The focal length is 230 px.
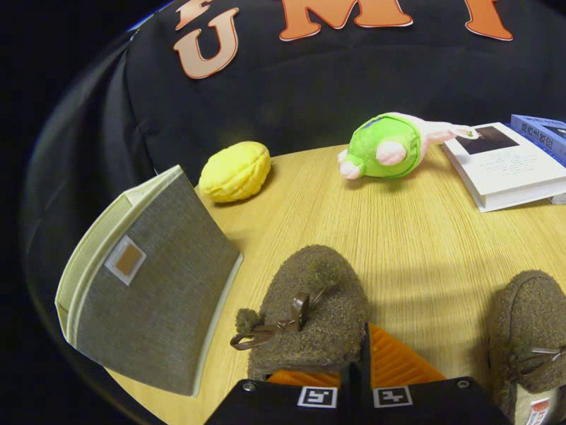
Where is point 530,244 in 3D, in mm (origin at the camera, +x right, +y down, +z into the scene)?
(284, 38, 152)

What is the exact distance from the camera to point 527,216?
180 millimetres

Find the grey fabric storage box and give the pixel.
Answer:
[152, 298]

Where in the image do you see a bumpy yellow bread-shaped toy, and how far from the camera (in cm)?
[234,172], 44.9 cm

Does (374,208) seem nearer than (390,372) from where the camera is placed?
No

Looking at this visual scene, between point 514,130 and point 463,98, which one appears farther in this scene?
point 463,98

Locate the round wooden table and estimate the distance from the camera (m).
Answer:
[421,235], 0.244 m

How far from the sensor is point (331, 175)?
44.8 cm

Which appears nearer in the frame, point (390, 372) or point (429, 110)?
point (390, 372)

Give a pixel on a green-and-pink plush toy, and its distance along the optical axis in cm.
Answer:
[393, 146], 27.3 cm

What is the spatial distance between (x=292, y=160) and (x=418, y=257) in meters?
0.439

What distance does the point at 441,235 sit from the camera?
0.751 feet

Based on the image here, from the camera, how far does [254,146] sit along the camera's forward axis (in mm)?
494

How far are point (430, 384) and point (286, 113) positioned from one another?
71.6cm

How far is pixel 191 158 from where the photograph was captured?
890mm

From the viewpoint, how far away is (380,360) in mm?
83

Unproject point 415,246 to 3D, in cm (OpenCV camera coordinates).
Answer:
(15.2, 4.5, 23.5)

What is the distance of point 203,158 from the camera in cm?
87.3

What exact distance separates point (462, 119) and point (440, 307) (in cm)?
57.3

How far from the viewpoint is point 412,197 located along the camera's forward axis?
30.5 cm

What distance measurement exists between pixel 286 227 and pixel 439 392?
326 mm
